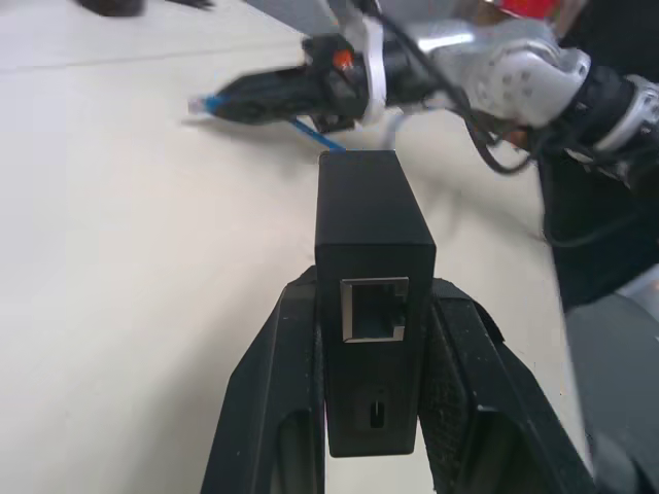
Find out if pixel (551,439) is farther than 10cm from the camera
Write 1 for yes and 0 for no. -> 0
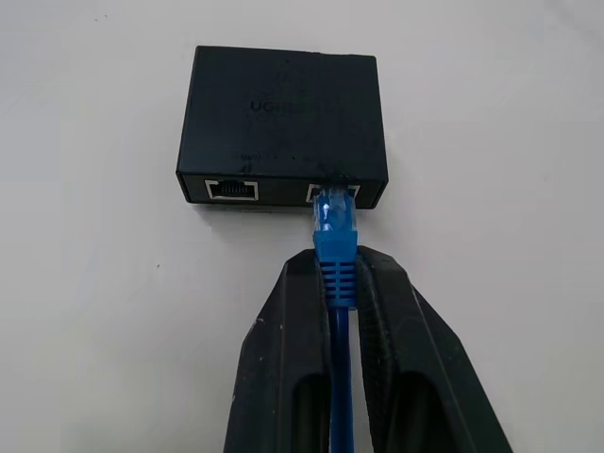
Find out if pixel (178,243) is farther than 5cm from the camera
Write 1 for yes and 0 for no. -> 1
